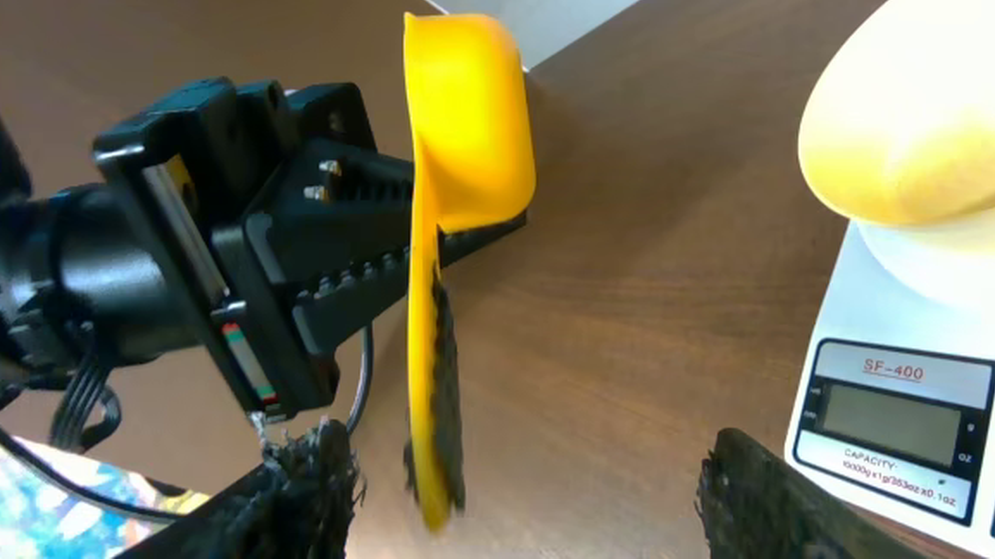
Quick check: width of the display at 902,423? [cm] Something like 1.9 cm.
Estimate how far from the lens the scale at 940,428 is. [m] Somewhere near 0.198 m.
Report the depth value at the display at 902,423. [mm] Looks like 209 mm.
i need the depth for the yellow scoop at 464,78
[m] That's 0.139 m.
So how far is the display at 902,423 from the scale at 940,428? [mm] Just about 13 mm.
